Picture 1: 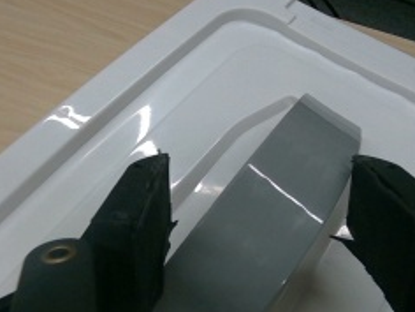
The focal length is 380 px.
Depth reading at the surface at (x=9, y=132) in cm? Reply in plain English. Judging by eye, the surface at (x=9, y=132) is 30.4cm from the camera.
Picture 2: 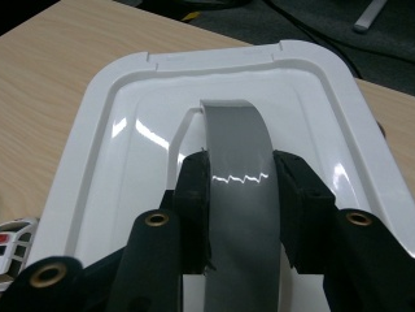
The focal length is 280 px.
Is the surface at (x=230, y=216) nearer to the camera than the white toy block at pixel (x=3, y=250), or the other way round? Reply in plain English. When the white toy block at pixel (x=3, y=250) and the surface at (x=230, y=216) are compared by distance to the camera, the closer is the surface at (x=230, y=216).
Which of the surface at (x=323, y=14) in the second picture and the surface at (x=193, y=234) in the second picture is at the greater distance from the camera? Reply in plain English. Of the surface at (x=323, y=14) in the second picture and the surface at (x=193, y=234) in the second picture, the one sitting further away is the surface at (x=323, y=14) in the second picture.
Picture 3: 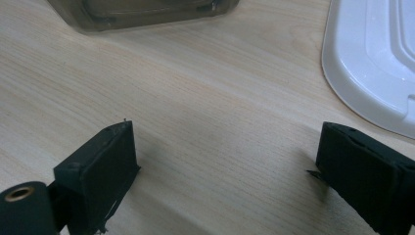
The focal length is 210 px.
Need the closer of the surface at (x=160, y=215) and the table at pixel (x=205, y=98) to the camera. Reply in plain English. In this photo, of the surface at (x=160, y=215) and the table at pixel (x=205, y=98), the one closer to the camera is the surface at (x=160, y=215).
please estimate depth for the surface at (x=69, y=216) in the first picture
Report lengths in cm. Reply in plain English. Seen from the camera, the surface at (x=69, y=216) in the first picture lies at a depth of 19.1cm.
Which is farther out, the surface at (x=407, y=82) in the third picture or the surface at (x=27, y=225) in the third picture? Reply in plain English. Seen from the camera, of the surface at (x=407, y=82) in the third picture and the surface at (x=27, y=225) in the third picture the further one is the surface at (x=407, y=82) in the third picture.
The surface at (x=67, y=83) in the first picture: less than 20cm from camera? nope
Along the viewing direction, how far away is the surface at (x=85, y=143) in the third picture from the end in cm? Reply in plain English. The distance between the lens and the surface at (x=85, y=143) in the third picture from the end is 21.2cm.
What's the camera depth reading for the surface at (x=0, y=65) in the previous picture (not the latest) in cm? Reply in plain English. The camera is separated from the surface at (x=0, y=65) in the previous picture (not the latest) by 41.8cm.
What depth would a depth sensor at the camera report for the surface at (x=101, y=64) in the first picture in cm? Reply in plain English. The surface at (x=101, y=64) in the first picture has a depth from the camera of 34.2cm.
